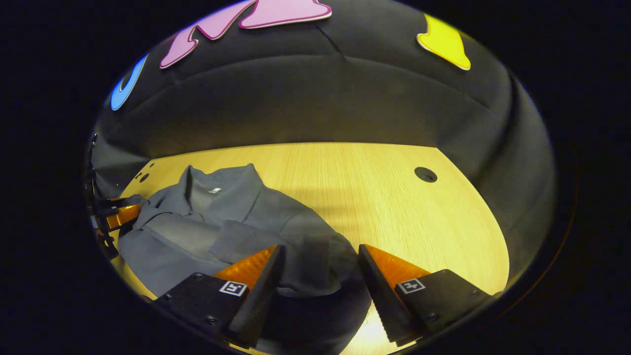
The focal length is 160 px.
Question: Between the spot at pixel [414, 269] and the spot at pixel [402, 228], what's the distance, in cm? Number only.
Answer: 11.4

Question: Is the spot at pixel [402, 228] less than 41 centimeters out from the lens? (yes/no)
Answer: Yes

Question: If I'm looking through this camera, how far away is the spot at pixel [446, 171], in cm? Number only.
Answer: 27.6

